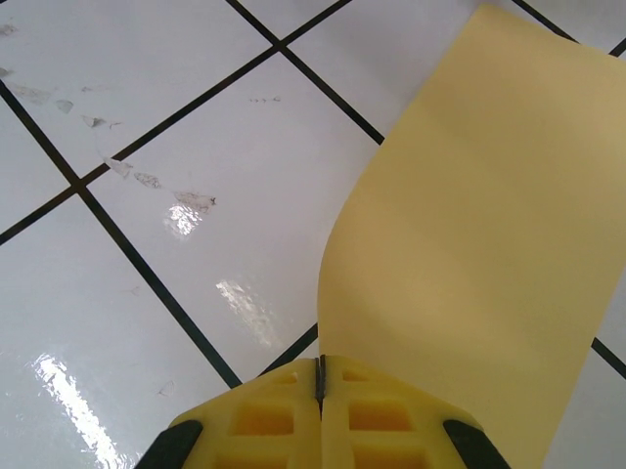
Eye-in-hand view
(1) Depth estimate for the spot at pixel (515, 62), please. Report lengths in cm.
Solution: 16.6 centimeters
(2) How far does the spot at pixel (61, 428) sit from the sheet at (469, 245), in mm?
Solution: 150 millimeters
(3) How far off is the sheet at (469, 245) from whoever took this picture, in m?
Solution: 0.141 meters
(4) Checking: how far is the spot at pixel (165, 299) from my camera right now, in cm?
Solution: 13.4 centimeters
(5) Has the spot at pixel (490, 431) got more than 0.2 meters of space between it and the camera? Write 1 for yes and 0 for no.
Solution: 0
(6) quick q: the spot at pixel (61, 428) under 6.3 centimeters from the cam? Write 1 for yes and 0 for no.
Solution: 0
